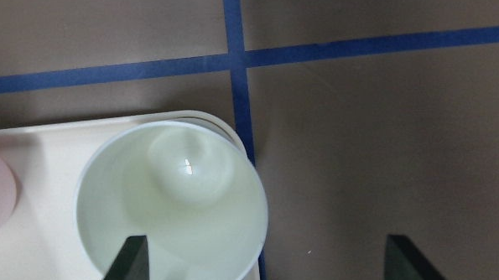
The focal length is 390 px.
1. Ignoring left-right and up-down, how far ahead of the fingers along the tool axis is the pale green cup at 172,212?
0.071 meters.
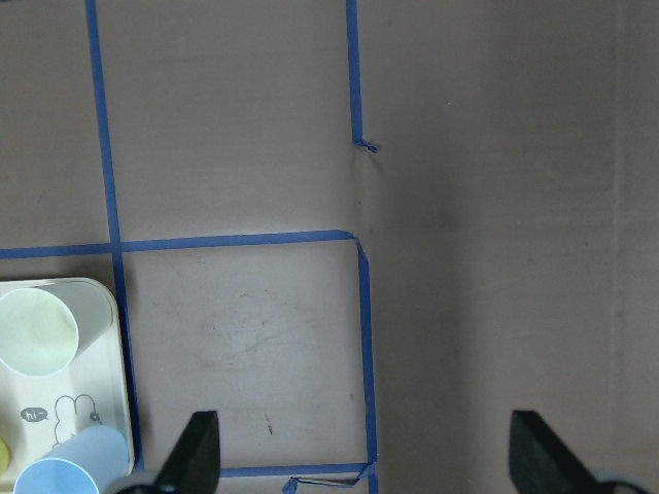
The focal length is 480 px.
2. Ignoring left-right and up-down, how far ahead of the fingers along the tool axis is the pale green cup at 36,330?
0.273 meters.
